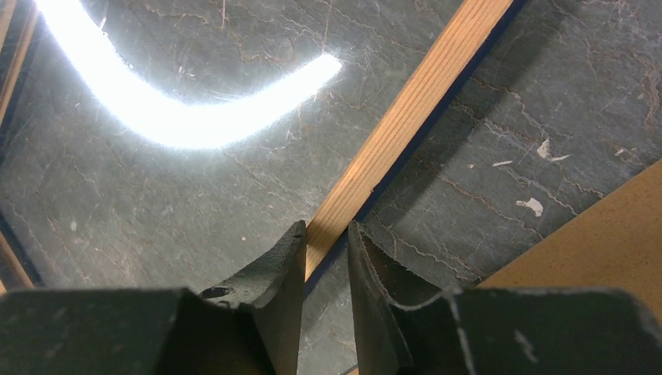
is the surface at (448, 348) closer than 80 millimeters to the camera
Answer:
Yes
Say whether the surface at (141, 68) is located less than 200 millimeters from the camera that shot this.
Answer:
No
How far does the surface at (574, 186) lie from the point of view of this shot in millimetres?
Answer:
141 millimeters
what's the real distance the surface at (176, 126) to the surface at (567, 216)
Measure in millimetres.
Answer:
234 millimeters
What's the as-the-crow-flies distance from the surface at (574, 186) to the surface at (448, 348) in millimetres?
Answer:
142 millimeters
